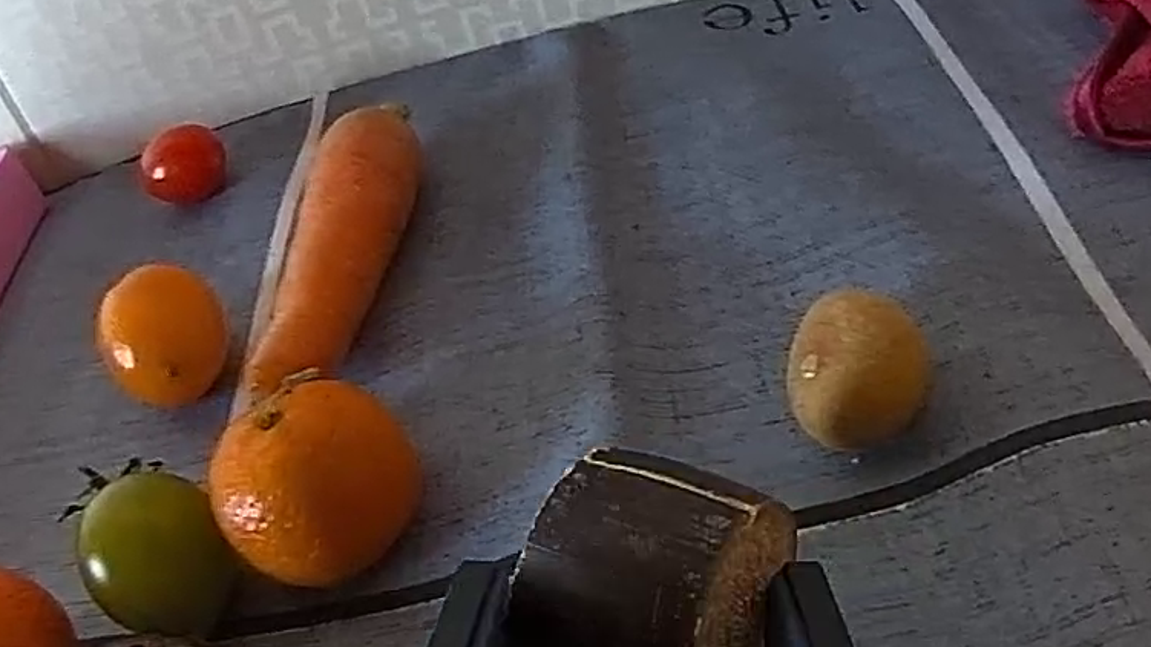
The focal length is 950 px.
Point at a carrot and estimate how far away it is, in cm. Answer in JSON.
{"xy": [363, 175], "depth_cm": 22.6}
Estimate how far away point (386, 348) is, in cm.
21.1
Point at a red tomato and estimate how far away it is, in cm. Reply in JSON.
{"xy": [184, 169], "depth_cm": 27.4}
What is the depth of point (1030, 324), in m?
0.176
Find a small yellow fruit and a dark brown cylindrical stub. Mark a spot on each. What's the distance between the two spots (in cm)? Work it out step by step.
Small yellow fruit: at (857, 368), depth ≈ 15.5 cm
Dark brown cylindrical stub: at (644, 569), depth ≈ 10.9 cm
Offset across the image ≈ 4.2 cm
Depth offset = 15.5 - 10.9 = 4.6 cm
Total distance = sqrt(offset across the image^2 + depth offset^2) = sqrt(4.2^2 + 4.6^2) = 6.2 cm
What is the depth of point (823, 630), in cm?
10.2
